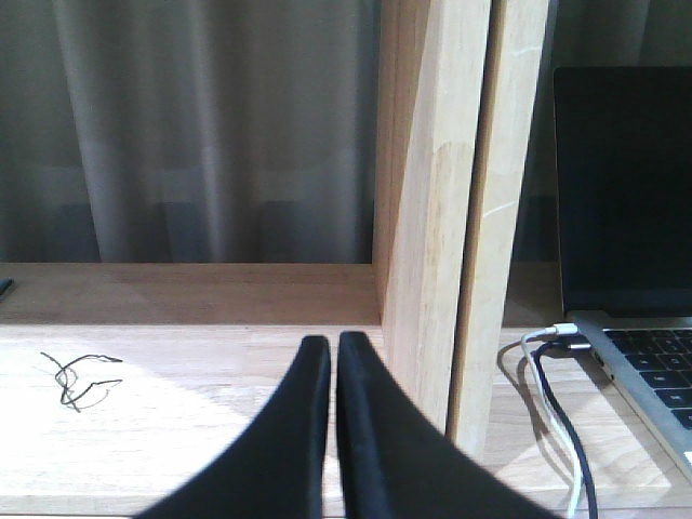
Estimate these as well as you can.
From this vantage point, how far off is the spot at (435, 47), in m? Depth: 0.221 m.
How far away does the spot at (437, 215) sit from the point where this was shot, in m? It's 0.237 m away.
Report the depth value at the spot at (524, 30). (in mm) It's roughly 213 mm from the lens.
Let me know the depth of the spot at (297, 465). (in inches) The spot at (297, 465) sits about 2.6 in away.
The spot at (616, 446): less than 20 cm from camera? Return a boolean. False
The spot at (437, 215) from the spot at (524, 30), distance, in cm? The distance is about 8.1 cm.
